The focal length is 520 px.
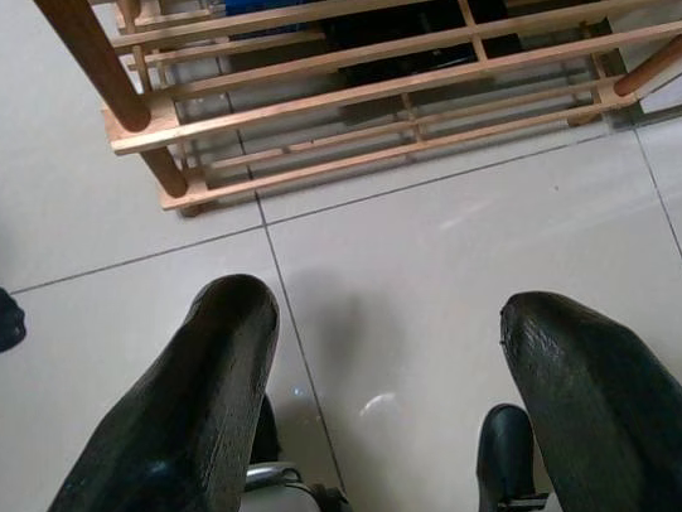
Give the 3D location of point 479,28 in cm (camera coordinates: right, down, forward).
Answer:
(12.0, -19.6, 43.9)

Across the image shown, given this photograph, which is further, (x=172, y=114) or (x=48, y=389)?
(x=48, y=389)

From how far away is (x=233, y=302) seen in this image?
0.087m

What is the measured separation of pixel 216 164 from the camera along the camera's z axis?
66.2 cm

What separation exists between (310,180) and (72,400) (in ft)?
1.332

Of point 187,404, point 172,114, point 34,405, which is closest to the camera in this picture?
point 187,404

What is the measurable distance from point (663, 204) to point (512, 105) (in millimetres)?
270

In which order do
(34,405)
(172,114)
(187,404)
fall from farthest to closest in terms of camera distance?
(34,405), (172,114), (187,404)

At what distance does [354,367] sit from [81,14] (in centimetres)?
49.5

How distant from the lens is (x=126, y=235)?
0.654 meters

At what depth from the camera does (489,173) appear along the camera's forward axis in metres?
0.716

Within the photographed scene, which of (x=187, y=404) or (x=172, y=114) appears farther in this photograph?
(x=172, y=114)

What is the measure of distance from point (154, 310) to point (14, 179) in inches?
9.39

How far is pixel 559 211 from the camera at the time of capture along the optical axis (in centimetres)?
72.1

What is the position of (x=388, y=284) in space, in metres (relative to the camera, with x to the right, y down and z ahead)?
(0.064, 0.038, 0.687)

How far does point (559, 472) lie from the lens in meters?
0.080

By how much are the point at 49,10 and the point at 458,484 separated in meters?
0.654

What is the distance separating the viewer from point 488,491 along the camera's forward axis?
25.33 inches

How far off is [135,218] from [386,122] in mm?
351

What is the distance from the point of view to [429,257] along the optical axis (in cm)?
69.5

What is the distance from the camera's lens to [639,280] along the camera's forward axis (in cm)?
72.3

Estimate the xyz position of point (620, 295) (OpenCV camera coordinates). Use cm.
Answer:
(39.7, 5.6, 71.8)

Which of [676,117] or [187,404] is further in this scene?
[676,117]
